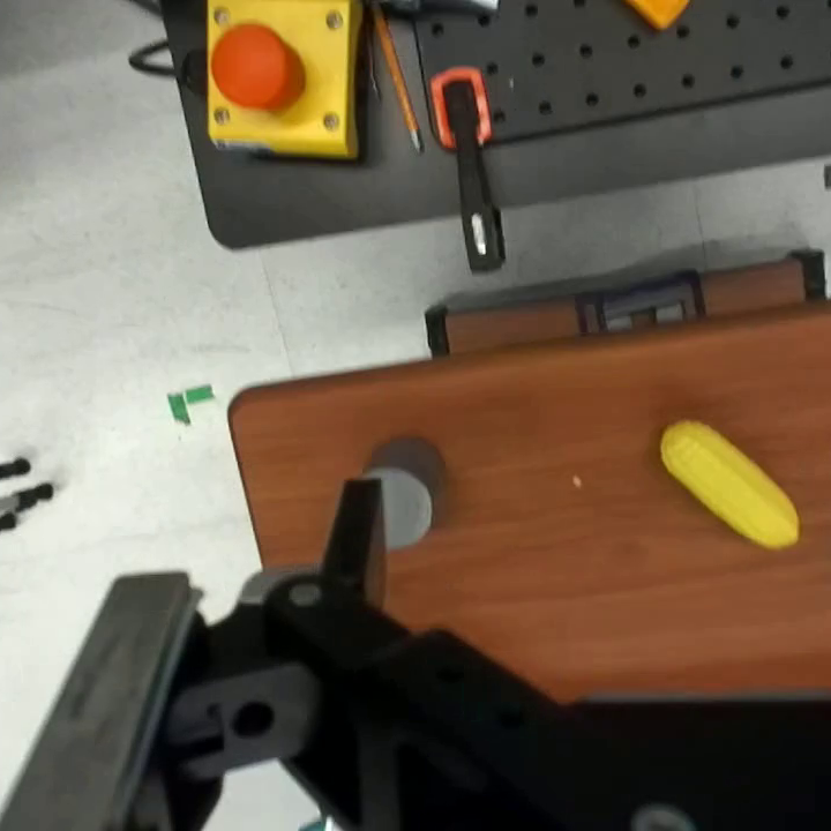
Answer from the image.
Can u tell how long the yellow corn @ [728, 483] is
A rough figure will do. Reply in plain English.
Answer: Measured along its longest side, the yellow corn @ [728, 483] is about 9 cm.
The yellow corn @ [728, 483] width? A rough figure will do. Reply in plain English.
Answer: The estimated width of the yellow corn @ [728, 483] is 3 cm.
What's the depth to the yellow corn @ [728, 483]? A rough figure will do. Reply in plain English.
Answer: The depth of the yellow corn @ [728, 483] is 43 cm.
